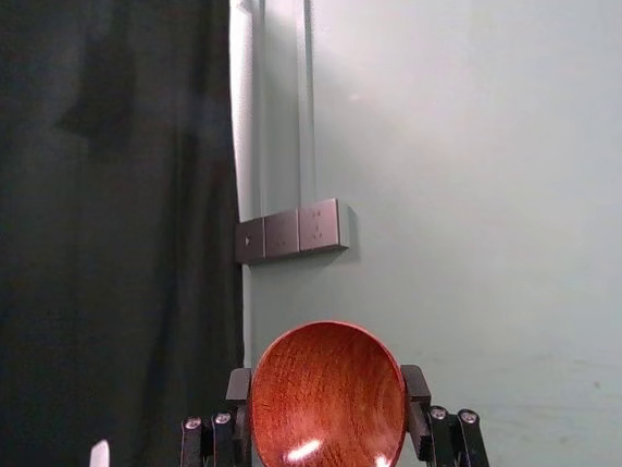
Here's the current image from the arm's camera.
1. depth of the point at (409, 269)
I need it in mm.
roughly 705 millimetres
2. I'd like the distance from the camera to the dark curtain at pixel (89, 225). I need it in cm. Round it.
roughly 76 centimetres
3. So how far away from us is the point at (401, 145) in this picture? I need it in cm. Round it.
roughly 74 centimetres
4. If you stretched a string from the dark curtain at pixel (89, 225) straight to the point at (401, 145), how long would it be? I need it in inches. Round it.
roughly 23 inches
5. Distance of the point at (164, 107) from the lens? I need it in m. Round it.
roughly 0.89 metres
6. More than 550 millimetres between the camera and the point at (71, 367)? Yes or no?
yes
